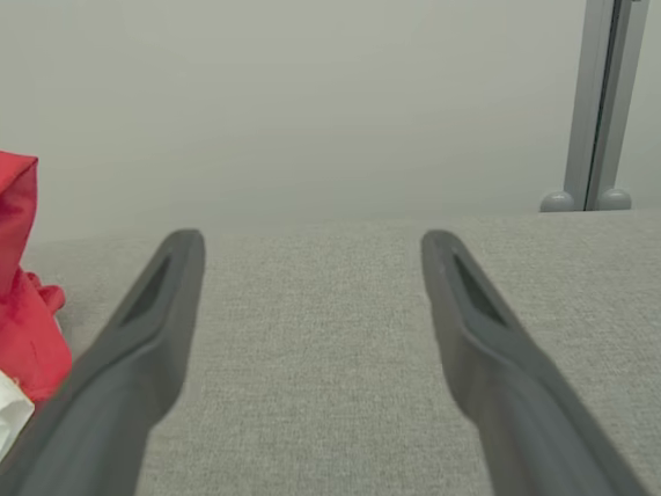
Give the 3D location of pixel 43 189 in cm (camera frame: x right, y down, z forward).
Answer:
(-38.8, -7.9, 75.7)

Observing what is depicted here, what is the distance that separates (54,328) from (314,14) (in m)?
0.457

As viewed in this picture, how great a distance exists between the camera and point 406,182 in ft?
2.346

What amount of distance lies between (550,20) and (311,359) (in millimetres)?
502

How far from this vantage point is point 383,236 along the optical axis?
0.412 metres

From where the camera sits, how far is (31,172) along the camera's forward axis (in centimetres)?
31.7

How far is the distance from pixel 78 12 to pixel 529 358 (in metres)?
0.702

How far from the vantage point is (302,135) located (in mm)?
693

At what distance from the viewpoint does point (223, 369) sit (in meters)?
0.297

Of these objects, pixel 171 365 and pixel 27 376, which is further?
pixel 27 376

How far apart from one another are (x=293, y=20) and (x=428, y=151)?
8.80 inches

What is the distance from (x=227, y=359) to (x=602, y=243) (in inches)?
9.93

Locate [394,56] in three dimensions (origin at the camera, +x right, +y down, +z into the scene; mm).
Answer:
(72, -219, 635)

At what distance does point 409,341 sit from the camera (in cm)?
30.3

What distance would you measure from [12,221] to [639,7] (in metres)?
0.636

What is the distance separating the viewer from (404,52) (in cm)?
63.3

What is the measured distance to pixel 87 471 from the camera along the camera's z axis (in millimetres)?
66

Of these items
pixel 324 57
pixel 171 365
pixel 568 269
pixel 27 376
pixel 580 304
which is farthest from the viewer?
pixel 324 57

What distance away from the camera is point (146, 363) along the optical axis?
80 millimetres

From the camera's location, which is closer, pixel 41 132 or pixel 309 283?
pixel 309 283

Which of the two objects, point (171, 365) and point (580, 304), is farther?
point (580, 304)

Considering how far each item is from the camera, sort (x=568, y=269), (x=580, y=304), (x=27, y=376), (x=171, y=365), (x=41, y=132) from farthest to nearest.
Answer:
(x=41, y=132) > (x=568, y=269) > (x=580, y=304) > (x=27, y=376) > (x=171, y=365)

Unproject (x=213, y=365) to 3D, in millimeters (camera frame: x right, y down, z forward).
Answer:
(-61, 61, 301)
